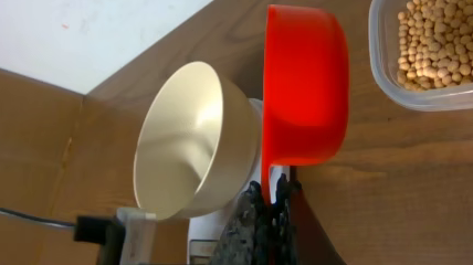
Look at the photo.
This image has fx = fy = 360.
Question: Along its longest axis, how long is the glossy red scoop at (306, 70), in mm? A rough figure will do. Answer in JSON.
Answer: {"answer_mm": 42}

Question: Hey, how wide's the glossy red scoop at (306, 70), in mm? A rough figure will do. Answer in JSON.
Answer: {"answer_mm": 22}

Question: From this vantage point, how far off is the glossy red scoop at (306, 70), in mm? A rough figure will do. Answer in JSON.
Answer: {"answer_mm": 89}

